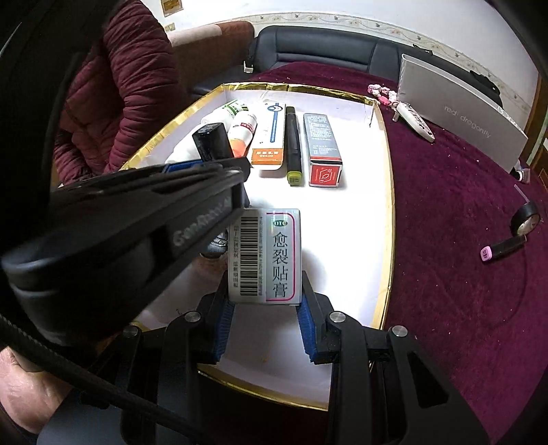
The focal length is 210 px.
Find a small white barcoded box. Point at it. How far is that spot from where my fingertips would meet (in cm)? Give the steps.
Where the fingertips would meet: pixel (265, 283), depth ~ 12.9 cm
Small white barcoded box: pixel (265, 268), depth ~ 9.8 cm
Ahead = object depth - fingertip depth = 9.8 - 12.9 = -3.1 cm
Right of the fingertips ~ 0.0 cm
Down from the fingertips ~ -1.6 cm
Straight-line distance = sqrt(ahead**2 + right**2 + down**2) = sqrt((-3.1)**2 + 0.0**2 + (-1.6)**2) = 3.5 cm
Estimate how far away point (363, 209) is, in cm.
16.5
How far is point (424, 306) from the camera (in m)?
0.113
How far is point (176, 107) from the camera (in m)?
0.313
